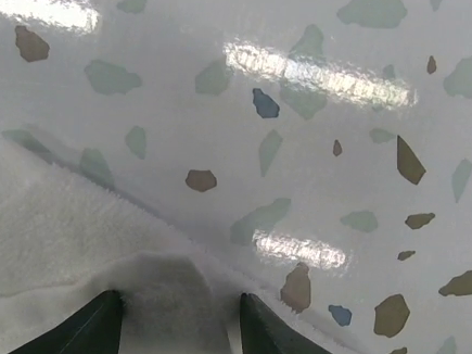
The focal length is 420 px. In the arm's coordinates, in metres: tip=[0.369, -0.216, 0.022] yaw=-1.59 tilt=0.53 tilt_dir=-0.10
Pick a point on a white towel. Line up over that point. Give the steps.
White towel: pixel (20, 240)
Spot straight below the gripper: (178, 302)
Error right in the image: about -0.051 m
Error up in the image: about 0.023 m
Image right, in the arm's axes = (cos(yaw), sin(yaw)) = (cos(-1.59), sin(-1.59)) = (-0.019, -1.000)
Image up, in the arm's axes = (-sin(yaw), cos(yaw)) = (1.000, -0.019)
Move = error right * image right + error up * image up = -0.051 * (-0.019, -1.000) + 0.023 * (1.000, -0.019) = (0.024, 0.051) m
Target = tip + move = (0.369, -0.216) + (0.024, 0.051) = (0.393, -0.165) m
Distance to move = sqrt(0.024^2 + 0.051^2) = 0.056 m
Lined up before the move (within 0.02 m)? 0.056 >= 0.02, so no
